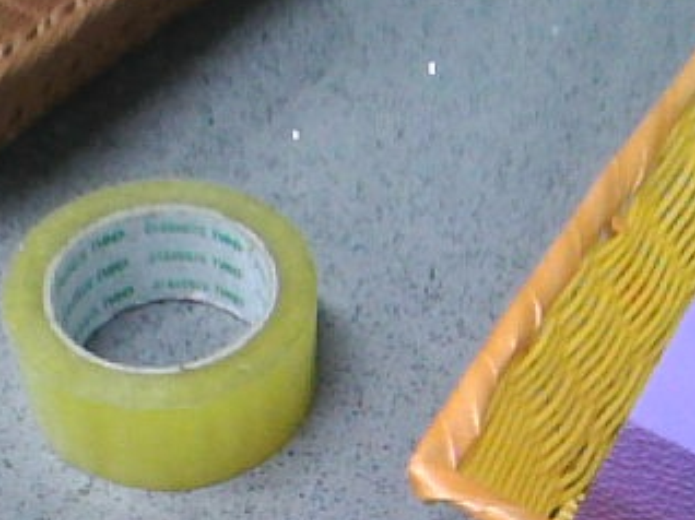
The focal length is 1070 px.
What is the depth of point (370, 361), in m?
0.417
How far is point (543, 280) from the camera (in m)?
0.351
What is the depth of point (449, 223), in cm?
46.5
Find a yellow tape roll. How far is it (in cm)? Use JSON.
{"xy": [132, 245], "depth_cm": 40.8}
